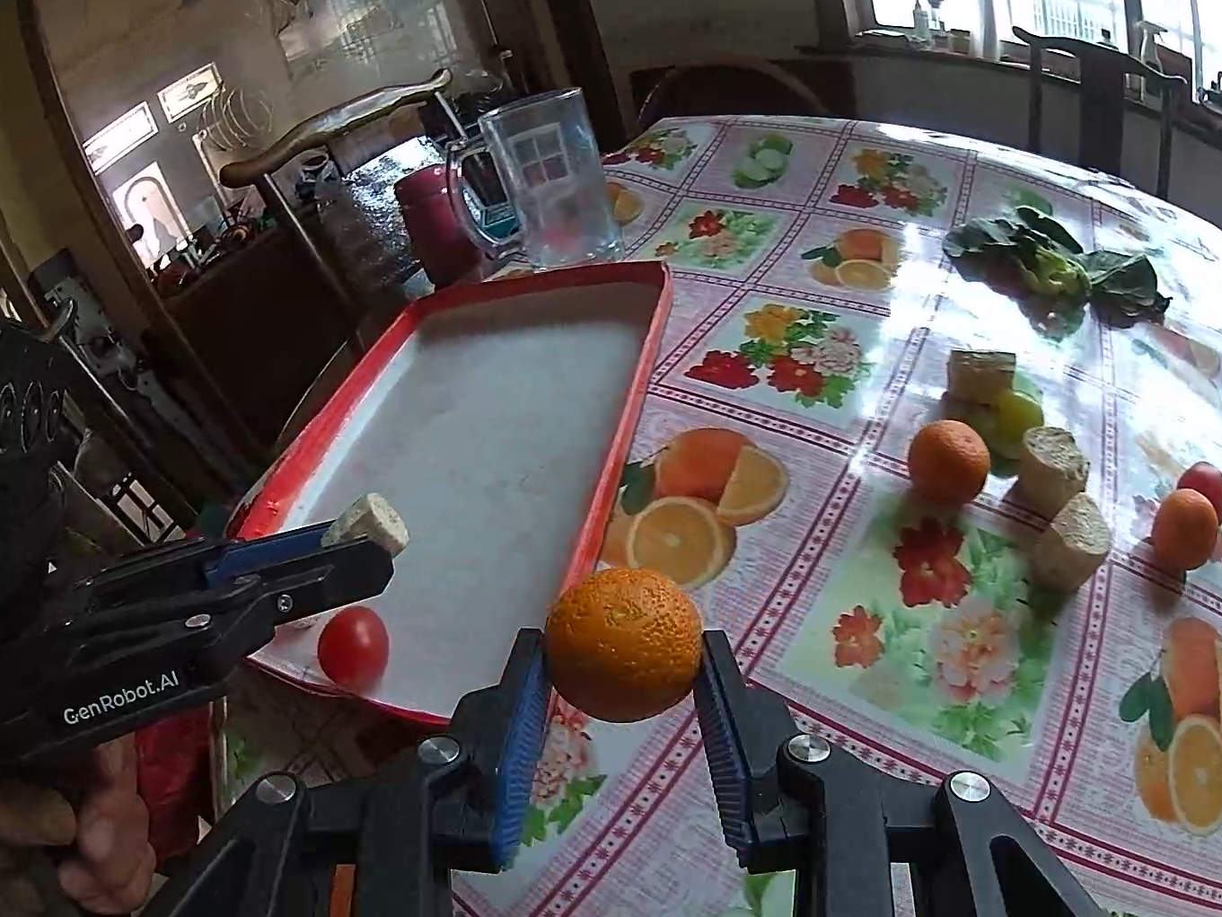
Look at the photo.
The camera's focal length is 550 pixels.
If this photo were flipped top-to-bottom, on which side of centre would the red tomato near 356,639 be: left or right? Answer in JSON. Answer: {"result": "left"}
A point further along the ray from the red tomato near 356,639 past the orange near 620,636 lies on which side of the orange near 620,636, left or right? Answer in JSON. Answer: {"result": "right"}
